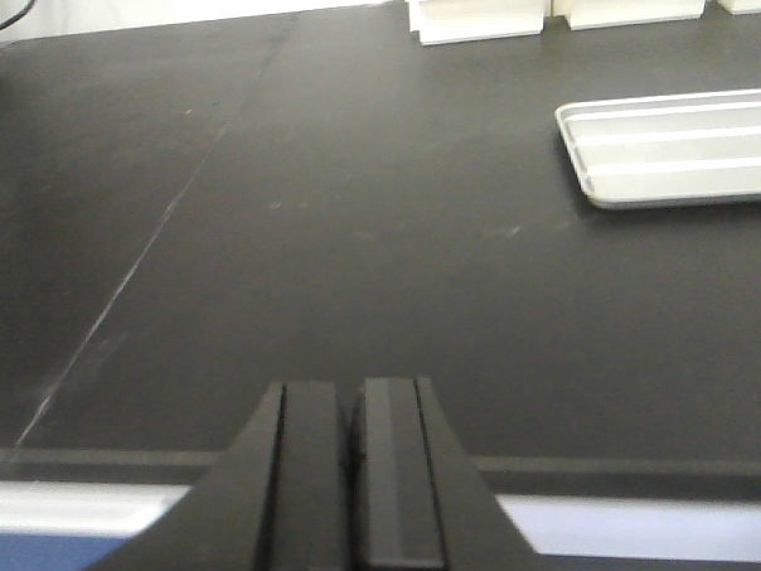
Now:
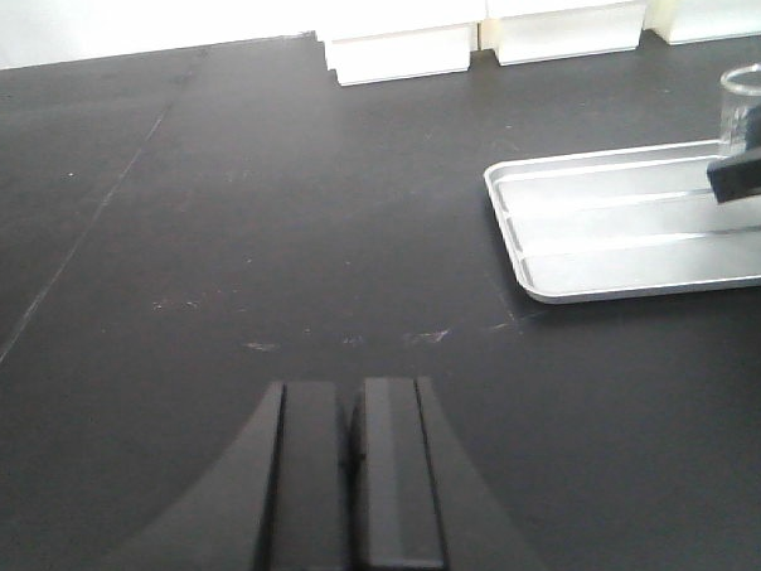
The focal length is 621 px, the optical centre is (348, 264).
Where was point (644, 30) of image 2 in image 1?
[708, 1]
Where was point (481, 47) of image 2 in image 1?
[554, 13]
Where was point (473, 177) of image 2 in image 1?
[543, 118]
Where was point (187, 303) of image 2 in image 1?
[298, 205]
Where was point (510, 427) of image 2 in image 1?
[571, 291]
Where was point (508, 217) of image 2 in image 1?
[575, 146]
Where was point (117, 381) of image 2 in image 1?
[248, 255]
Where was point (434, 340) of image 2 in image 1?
[509, 234]
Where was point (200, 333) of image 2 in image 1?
[312, 225]
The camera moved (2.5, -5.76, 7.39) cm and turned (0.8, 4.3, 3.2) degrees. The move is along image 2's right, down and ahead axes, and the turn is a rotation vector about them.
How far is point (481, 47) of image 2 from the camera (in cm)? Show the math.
Same point in image 1: (554, 13)
Lens distortion: small
Without the rotation = (554, 13) rotated by (-0.8, -4.3, -3.2) degrees = (489, 19)
Parallax in y = 19 - 47 = -28 px
Pixels from centre = 19 - 264 = -245 px
Depth = (focal length * move down - pixels from centre * move ahead) / parallax = (621 * (-5.76) - (-245) * 7.39) / (-28) = (-3576.96 - (-1810.55)) / (-28) = -1766.41 / (-28) = 63.1 cm
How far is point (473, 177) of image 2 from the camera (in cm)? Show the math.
Same point in image 1: (543, 118)
Lens distortion: small
Without the rotation = (543, 118) rotated by (-0.8, -4.3, -3.2) degrees = (484, 121)
Parallax in y = 121 - 177 = -56 px
Pixels from centre = 121 - 264 = -143 px
Depth = (focal length * move down - pixels from centre * move ahead) / parallax = (621 * (-5.76) - (-143) * 7.39) / (-56) = (-3576.96 - (-1056.77)) / (-56) = -2520.19 / (-56) = 45.0 cm
